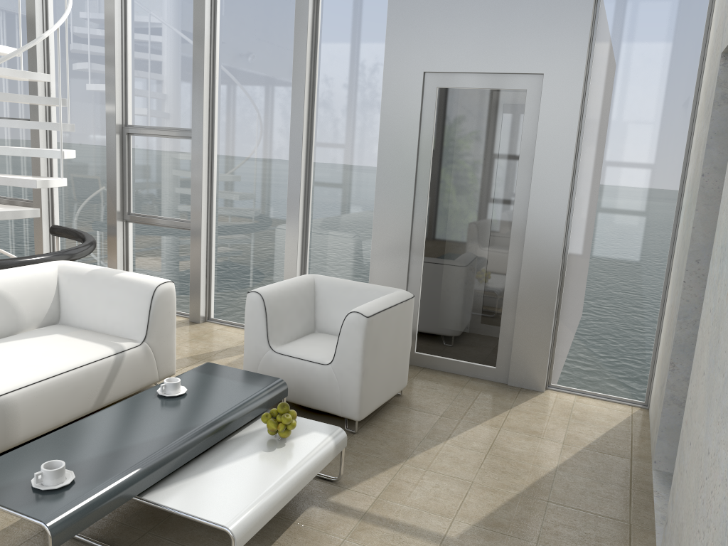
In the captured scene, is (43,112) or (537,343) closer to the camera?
(537,343)

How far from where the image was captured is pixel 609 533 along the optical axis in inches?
107

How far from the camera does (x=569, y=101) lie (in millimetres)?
3979

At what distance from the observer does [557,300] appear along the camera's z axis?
4.28m

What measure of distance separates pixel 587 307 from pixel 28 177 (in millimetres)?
4026

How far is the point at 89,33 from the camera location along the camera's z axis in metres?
5.54

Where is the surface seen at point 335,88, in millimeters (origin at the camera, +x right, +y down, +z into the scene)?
(-210, -1378, 4708)

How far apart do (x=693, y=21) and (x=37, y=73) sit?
4892 millimetres

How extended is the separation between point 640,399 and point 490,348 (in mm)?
1024

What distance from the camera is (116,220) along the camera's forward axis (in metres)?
5.59

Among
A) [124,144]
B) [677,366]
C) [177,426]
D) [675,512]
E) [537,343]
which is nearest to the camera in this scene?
[675,512]

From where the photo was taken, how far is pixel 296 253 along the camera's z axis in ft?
16.2

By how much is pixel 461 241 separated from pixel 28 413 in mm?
2834

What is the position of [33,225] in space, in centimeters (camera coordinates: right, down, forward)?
(-314, -46, 600)

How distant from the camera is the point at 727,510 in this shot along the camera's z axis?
142cm

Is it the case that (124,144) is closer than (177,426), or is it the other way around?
(177,426)

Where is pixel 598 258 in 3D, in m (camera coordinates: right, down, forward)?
(1.55, -0.10, 4.16)

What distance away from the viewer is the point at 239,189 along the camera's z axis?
5175 mm

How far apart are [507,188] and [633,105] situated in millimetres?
912

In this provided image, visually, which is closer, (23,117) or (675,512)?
(675,512)

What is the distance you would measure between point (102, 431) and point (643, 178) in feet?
11.1

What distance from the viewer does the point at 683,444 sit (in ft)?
7.49

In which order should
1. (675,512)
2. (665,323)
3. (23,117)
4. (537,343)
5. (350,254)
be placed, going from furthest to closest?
(23,117) > (350,254) > (537,343) > (665,323) > (675,512)
